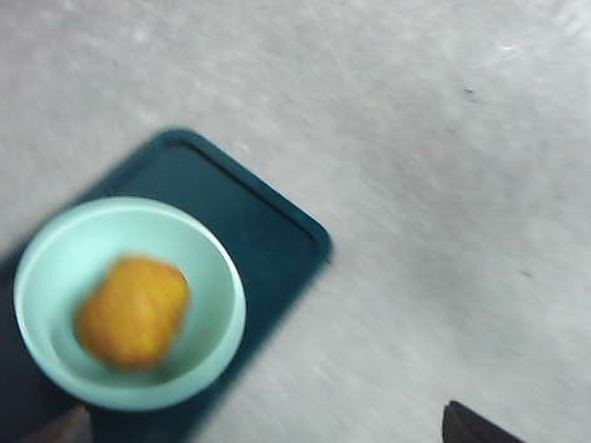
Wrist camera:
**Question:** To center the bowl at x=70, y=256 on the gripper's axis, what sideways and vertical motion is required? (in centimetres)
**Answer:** Left by 12.2 centimetres, down by 3.6 centimetres.

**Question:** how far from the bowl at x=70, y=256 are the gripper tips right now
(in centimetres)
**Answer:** 26.1 centimetres.

